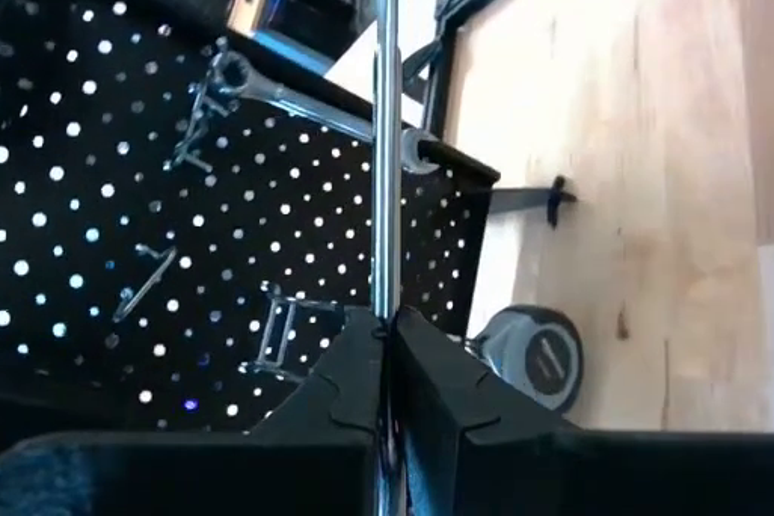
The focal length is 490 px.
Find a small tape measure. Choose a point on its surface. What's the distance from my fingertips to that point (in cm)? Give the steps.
Where the fingertips would meet: at (392, 334), depth ≈ 11.0 cm
Small tape measure: at (533, 356), depth ≈ 26.2 cm
Forward = object depth − fingertip depth = 26.2 − 11.0 = 15.2 cm
Right of the fingertips ≈ 9.0 cm
Down from the fingertips ≈ 3.9 cm
Straight-line distance = √(forward² + right² + down²) = √(15.2² + 9.0² + 3.9²) = 18.1 cm
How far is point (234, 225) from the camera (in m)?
0.297
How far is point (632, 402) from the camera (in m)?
0.271
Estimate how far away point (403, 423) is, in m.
0.088
